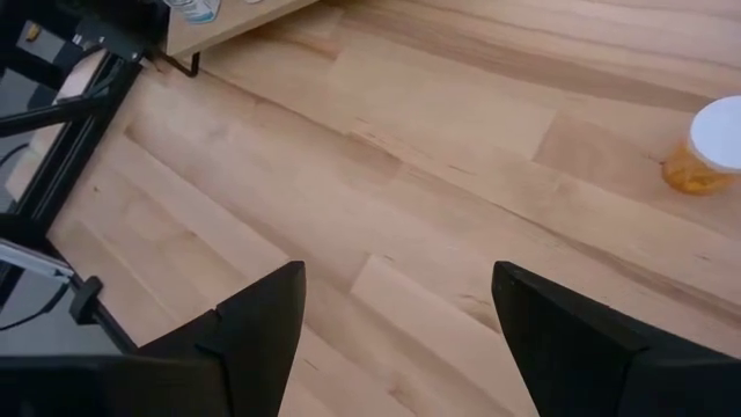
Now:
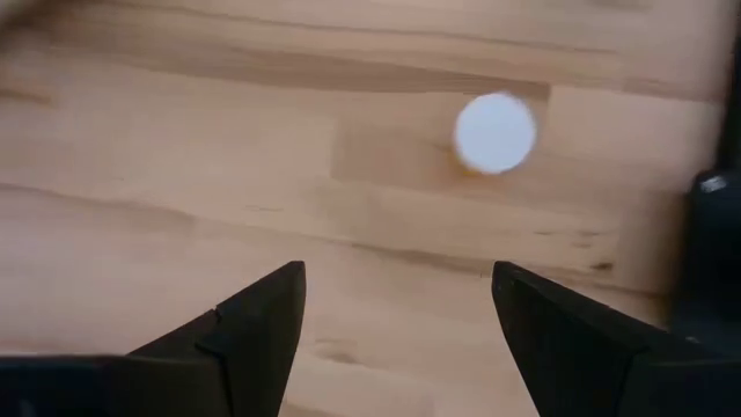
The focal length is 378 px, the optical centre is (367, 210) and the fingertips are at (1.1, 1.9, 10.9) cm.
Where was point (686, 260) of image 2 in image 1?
out of view
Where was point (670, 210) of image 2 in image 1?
out of view
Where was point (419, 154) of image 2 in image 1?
[628, 160]
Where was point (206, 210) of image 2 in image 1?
[415, 159]
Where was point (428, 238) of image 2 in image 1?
[612, 238]
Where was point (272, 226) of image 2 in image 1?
[464, 186]
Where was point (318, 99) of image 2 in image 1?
[541, 93]
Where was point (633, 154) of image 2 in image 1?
out of view
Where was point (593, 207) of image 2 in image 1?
out of view
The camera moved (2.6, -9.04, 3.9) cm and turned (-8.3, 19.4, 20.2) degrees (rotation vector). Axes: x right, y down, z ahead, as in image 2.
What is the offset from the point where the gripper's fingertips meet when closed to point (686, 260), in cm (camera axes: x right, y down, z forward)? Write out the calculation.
Same point in image 1: out of view, so can't triangulate
Estimated depth ~ 24.9 cm
Right of the camera ~ 21.2 cm
Down from the camera ~ 3.3 cm
Offset = (right, down, depth) - fingertips = (21.2, 3.3, 24.9) - (1.1, 1.9, 10.9) = (20.1, 1.4, 14.0) cm
Between the fingers? no
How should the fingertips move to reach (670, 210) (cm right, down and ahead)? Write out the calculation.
Same point in image 1: out of view, so can't triangulate
Estimated depth ~ 26.6 cm
Right of the camera ~ 21.6 cm
Down from the camera ~ -0.1 cm
Offset = (right, down, depth) - fingertips = (21.6, -0.1, 26.6) - (1.1, 1.9, 10.9) = (20.5, -2.0, 15.7) cm
Between the fingers? no
